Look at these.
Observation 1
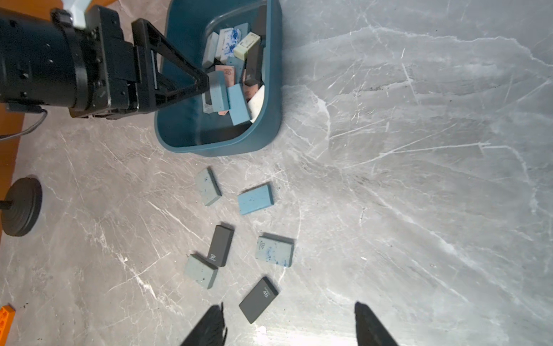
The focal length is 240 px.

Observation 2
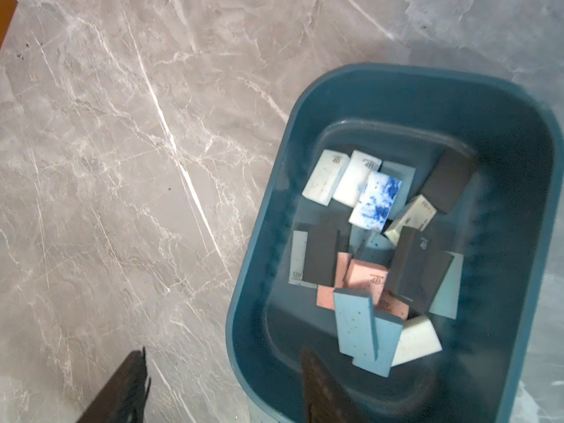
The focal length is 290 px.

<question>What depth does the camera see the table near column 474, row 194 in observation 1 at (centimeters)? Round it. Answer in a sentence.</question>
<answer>The camera is 22 cm from the table near column 474, row 194 in observation 1.</answer>
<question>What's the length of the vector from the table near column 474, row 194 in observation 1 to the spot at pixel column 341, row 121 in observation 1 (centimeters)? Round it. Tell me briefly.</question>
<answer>Around 15 cm.</answer>
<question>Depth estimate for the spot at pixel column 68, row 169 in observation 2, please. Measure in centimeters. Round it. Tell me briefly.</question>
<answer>Close to 33 cm.</answer>
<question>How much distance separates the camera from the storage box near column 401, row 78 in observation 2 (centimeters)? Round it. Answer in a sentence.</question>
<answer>Its depth is about 23 cm.</answer>
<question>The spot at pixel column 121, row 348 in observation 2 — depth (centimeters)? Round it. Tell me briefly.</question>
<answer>Approximately 29 cm.</answer>
